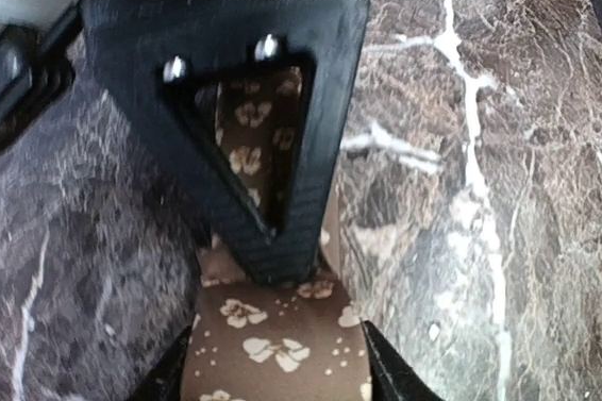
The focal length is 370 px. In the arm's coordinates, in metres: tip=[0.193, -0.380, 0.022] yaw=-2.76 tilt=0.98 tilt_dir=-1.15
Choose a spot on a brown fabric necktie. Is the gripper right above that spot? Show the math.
Brown fabric necktie: pixel (266, 343)
Going straight down, the gripper lands at: (279, 340)
Gap right in the picture ≈ -0.002 m
Gap up in the picture ≈ -0.001 m
Picture right, in the arm's axes = (cos(yaw), sin(yaw)) = (cos(-2.76), sin(-2.76)) = (-0.928, -0.372)
Picture up, in the arm's axes = (-sin(yaw), cos(yaw)) = (0.372, -0.928)
Move = gap right × picture right + gap up × picture up = -0.002 × (-0.928, -0.372) + (-0.001) × (0.372, -0.928) = (0.001, 0.002) m
New position = tip + move = (0.193, -0.380) + (0.001, 0.002) = (0.194, -0.378) m
Length of the move = √(0.001² + 0.002²) = 0.002 m
Lined up (within 0.02 m)? 0.002 < 0.02, so yes
